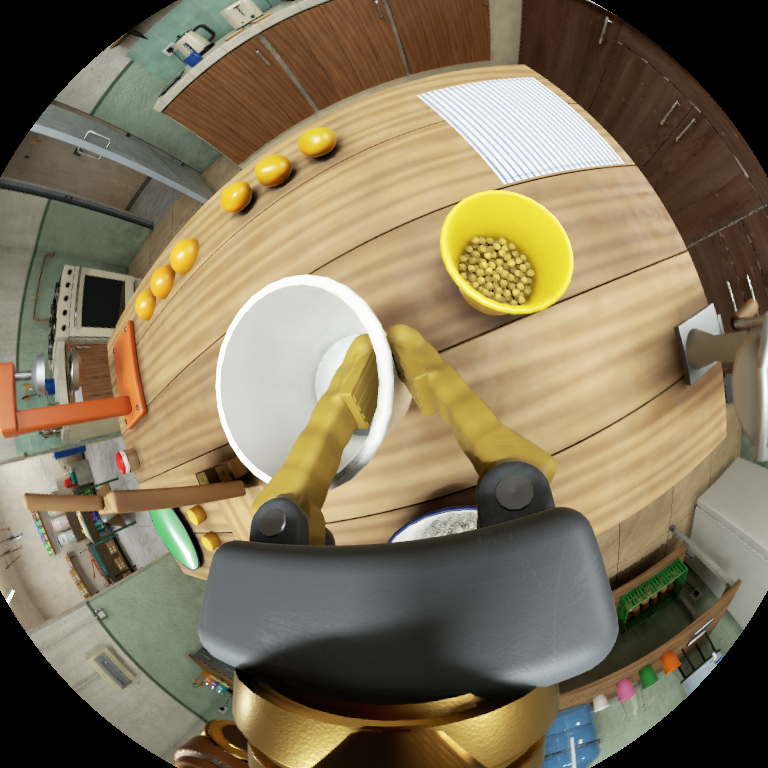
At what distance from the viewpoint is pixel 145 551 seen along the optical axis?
86.38 inches

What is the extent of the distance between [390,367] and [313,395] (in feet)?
0.436

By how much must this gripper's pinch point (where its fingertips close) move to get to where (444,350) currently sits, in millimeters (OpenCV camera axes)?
(64, -20, 144)

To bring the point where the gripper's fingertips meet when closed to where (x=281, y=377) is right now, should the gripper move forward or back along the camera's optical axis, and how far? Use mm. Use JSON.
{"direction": "forward", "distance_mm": 48}

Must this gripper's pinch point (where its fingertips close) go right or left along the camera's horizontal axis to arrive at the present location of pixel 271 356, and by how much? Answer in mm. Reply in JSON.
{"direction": "left", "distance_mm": 79}

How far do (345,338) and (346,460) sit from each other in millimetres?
110

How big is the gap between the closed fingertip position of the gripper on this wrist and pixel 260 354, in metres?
0.086

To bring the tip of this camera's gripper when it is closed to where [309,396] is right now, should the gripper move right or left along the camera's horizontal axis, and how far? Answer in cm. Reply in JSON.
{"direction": "left", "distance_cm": 6.4}

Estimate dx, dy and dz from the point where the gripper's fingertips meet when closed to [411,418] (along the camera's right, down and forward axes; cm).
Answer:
(2.7, 5.3, 14.2)

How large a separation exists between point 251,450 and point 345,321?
4.10 inches

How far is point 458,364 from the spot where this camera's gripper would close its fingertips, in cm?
14.6

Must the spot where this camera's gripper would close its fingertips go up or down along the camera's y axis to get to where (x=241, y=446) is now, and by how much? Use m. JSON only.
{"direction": "down", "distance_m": 0.052}

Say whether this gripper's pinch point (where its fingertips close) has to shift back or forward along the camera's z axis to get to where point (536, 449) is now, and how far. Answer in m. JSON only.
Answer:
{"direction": "back", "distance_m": 0.075}

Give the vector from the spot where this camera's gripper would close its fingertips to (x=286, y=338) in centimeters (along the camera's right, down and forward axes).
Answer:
(-6.9, -1.5, 3.5)

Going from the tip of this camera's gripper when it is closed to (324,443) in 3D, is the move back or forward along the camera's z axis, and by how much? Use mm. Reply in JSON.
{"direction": "back", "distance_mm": 45}

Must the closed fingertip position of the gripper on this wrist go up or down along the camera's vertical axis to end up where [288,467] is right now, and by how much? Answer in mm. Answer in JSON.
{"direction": "down", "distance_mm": 44}

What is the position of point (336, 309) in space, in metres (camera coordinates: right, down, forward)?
(-0.028, -0.045, 0.152)

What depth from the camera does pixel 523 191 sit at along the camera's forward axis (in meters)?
0.222

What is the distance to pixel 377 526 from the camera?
0.973 ft

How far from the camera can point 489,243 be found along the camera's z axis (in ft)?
0.703
